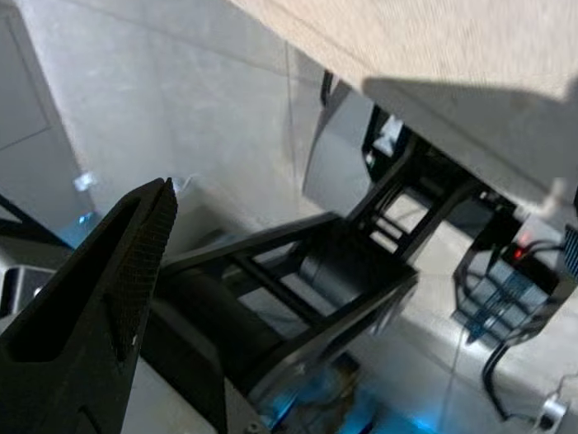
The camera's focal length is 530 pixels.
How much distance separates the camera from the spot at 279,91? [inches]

56.8 in

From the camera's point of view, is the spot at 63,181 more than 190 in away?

nope

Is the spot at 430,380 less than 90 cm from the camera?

nope

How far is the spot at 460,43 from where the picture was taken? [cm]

12.7 cm

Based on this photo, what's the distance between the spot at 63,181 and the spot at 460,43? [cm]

285.7 cm

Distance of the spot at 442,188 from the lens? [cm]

89.9 cm

